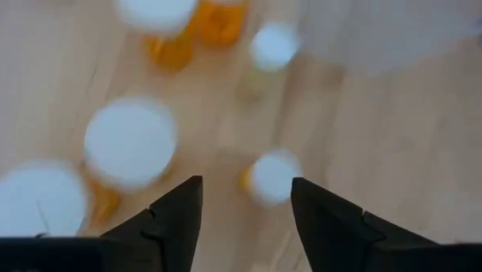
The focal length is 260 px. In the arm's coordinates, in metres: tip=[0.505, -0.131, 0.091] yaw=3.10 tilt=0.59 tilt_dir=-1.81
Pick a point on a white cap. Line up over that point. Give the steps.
White cap: pixel (37, 198)
Where the gripper would land: (227, 198)
Gap right in the image ≈ -0.097 m
Gap up in the image ≈ -0.002 m
Image right, in the arm's axes = (cos(yaw), sin(yaw)) = (cos(3.10), sin(3.10)) = (-0.999, 0.042)
Image up, in the arm's axes = (-sin(yaw), cos(yaw)) = (-0.042, -0.999)
Move = gap right × image right + gap up × image up = -0.097 × (-0.999, 0.042) + (-0.002) × (-0.042, -0.999) = (0.097, -0.002) m
Goal = tip + move = (0.505, -0.131) + (0.097, -0.002) = (0.602, -0.133) m
Distance to move = √(0.097² + (-0.002)²) = 0.097 m
Lined up before the move (within 0.02 m)? 0.097 ≥ 0.02, so no
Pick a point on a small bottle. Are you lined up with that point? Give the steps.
Small bottle: pixel (158, 17)
Where the gripper would land: (227, 198)
Gap right in the image ≈ -0.047 m
Gap up in the image ≈ 0.095 m
Image right, in the arm's axes = (cos(yaw), sin(yaw)) = (cos(3.10), sin(3.10)) = (-0.999, 0.042)
Image up, in the arm's axes = (-sin(yaw), cos(yaw)) = (-0.042, -0.999)
Move = gap right × image right + gap up × image up = -0.047 × (-0.999, 0.042) + 0.095 × (-0.042, -0.999) = (0.043, -0.097) m
Goal = tip + move = (0.505, -0.131) + (0.043, -0.097) = (0.548, -0.228) m
Distance to move = √(0.043² + (-0.097)²) = 0.106 m
Lined up (within 0.02 m)? 0.106 ≥ 0.02, so no
